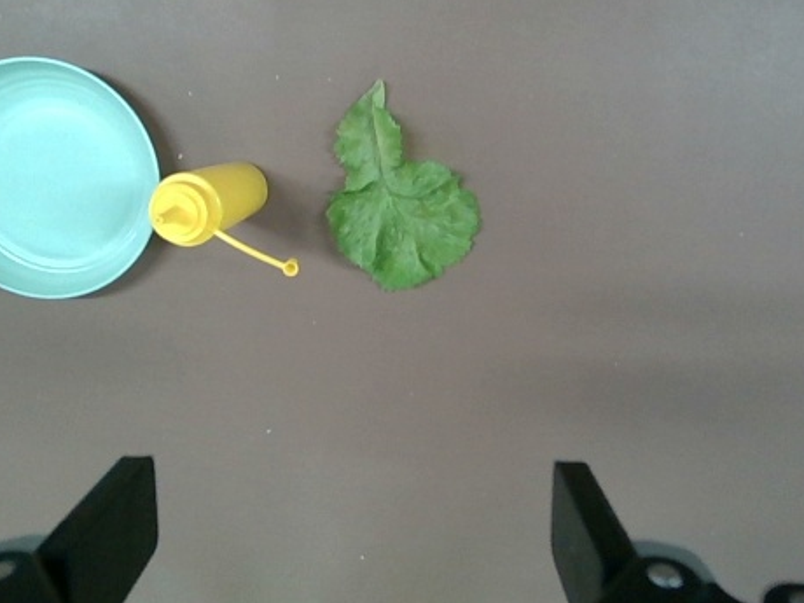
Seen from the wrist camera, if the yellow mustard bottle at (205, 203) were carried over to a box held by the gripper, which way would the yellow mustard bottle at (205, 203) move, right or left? Right.
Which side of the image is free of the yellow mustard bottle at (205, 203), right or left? Right.
